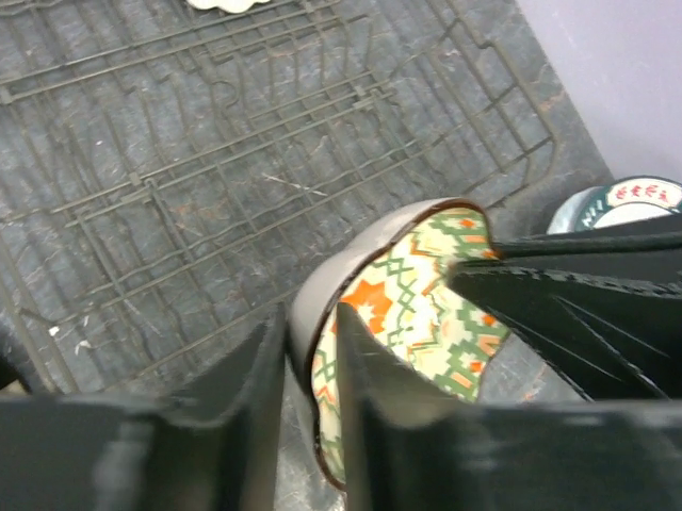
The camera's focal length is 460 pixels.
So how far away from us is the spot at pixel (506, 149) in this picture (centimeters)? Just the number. 51.8
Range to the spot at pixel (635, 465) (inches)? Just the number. 1.3
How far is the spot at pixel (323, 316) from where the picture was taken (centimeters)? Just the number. 12.5
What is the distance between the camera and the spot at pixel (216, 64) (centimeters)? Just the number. 42.3
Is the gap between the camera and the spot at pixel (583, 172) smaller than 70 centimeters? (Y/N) Y.
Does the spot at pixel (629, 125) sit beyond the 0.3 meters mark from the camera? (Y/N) Y.
